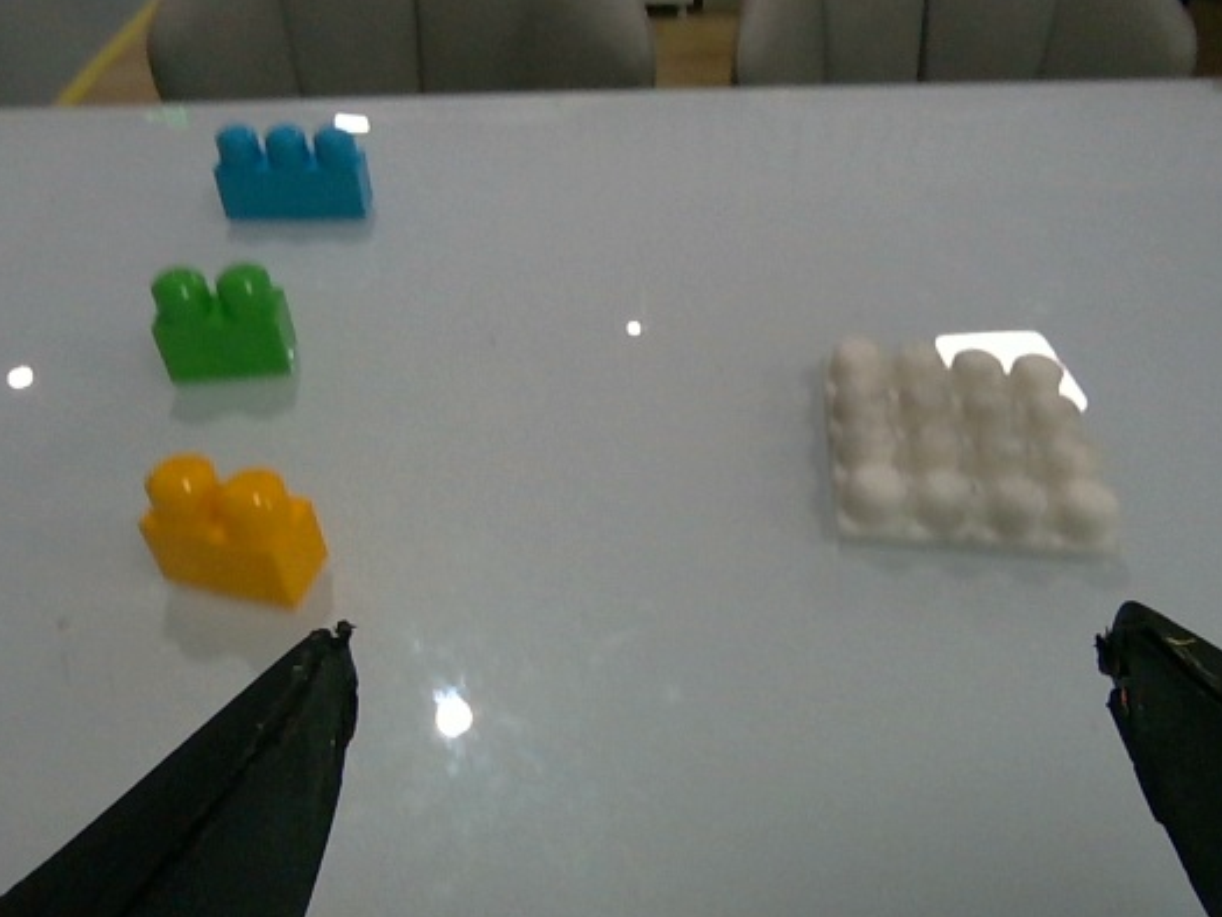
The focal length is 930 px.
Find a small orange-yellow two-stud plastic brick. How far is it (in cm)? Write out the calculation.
Position in the image: (238, 538)
Edge pixels: (150, 510), (327, 549)
Apparent size = sqrt((327 - 150)^2 + (549 - 510)^2) = 181 px
Actual size: about 7.2 cm
Depth = focal length * actual size / apparent size = 930 * 7.2 / 181 = 37.0 cm
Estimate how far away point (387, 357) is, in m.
0.53
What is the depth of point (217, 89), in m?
0.89
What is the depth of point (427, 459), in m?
0.46
